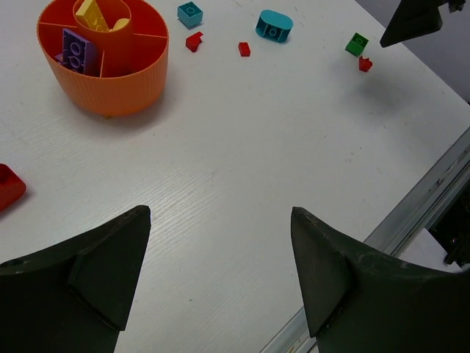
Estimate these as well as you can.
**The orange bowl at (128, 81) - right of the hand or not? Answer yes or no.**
No

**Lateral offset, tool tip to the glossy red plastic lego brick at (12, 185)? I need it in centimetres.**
Left: 23.4 centimeters

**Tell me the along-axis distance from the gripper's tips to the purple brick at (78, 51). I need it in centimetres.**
~23.7 centimeters

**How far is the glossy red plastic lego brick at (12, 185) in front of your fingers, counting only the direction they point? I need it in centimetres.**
~10.9 centimeters

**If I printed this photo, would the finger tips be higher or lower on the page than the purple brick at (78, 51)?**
Lower

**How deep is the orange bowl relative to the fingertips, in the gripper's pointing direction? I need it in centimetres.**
~21.5 centimeters

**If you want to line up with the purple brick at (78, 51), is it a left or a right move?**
Left

